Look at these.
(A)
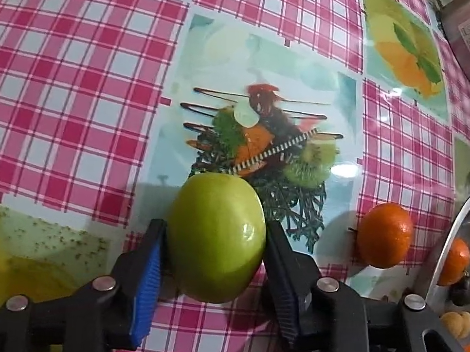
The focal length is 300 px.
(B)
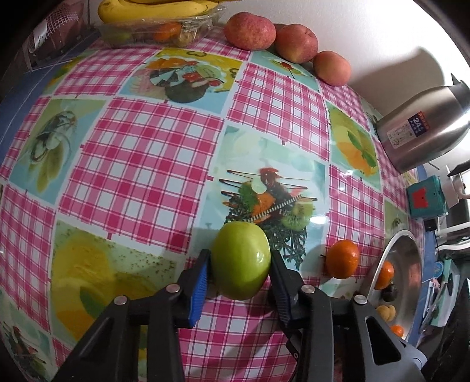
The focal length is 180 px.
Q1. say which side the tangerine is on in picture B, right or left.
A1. right

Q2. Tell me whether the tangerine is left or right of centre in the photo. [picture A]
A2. right

